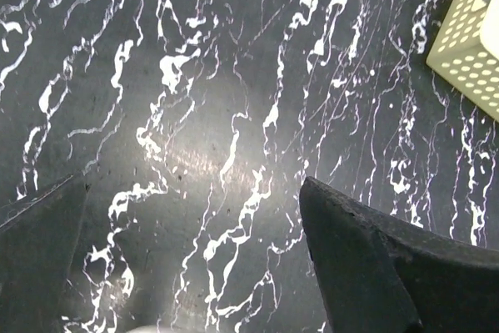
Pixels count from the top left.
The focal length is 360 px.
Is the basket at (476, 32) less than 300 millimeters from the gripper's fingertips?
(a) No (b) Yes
(a)
